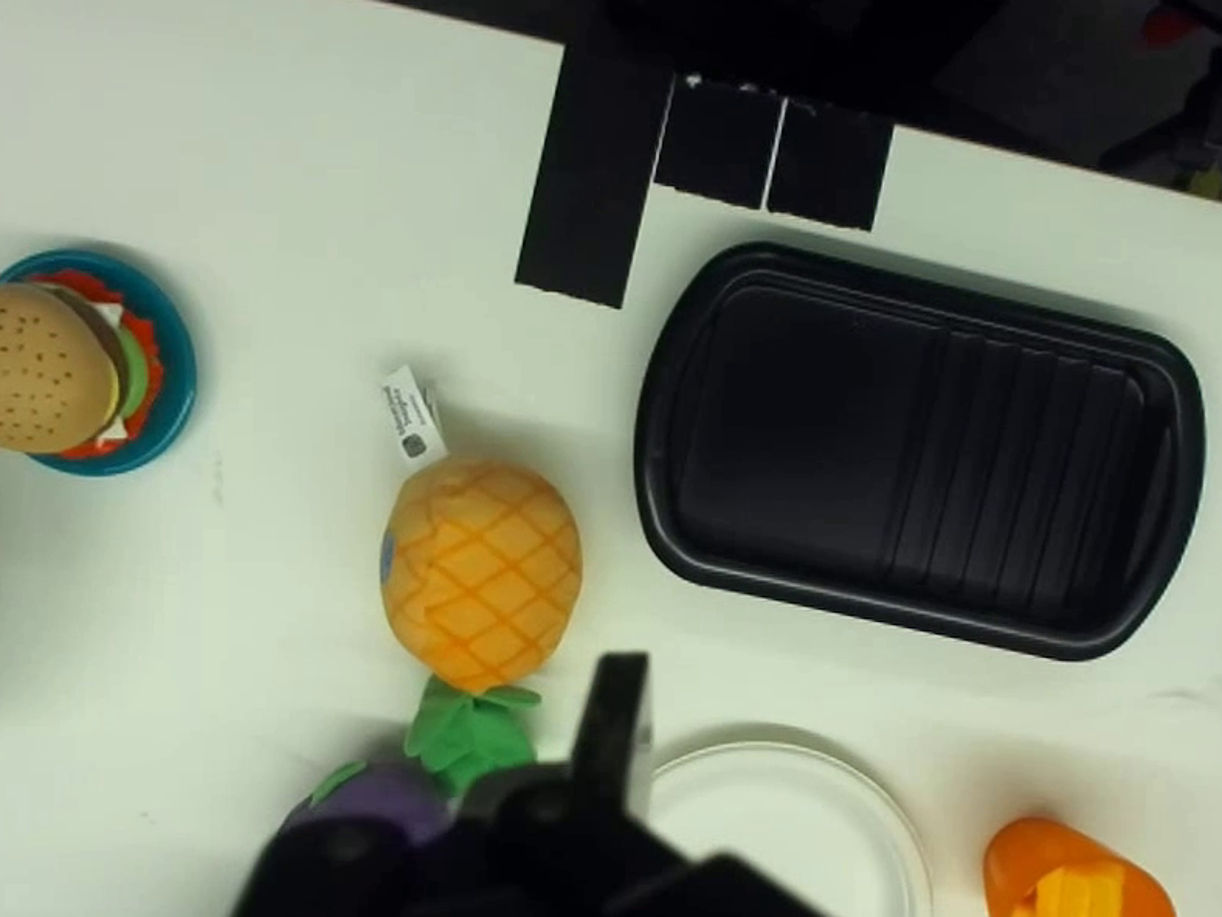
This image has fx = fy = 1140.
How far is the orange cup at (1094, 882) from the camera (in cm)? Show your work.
True size ≈ 7.7 cm
Edges: (983, 882), (1157, 882)
Size in the image = 1157 - 983 = 174 px
Depth = focal length · true size / size in the image = 1140 · 7.7 / 174 = 50.4 cm
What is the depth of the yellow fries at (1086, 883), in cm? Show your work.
True size ≈ 7.9 cm
Edges: (982, 883), (1159, 883)
Size in the image = 1159 - 982 = 177 px
Depth = focal length · true size / size in the image = 1140 · 7.9 / 177 = 50.9 cm
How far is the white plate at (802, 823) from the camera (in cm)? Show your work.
True size ≈ 14.2 cm
Edges: (672, 754), (928, 881)
Size in the image = √((928 - 672)² + (881 - 754)²) = 286 px
Depth = focal length · true size / size in the image = 1140 · 14.2 / 286 = 56.6 cm
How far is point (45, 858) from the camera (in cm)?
55.1
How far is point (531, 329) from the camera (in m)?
0.522
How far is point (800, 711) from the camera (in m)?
0.556
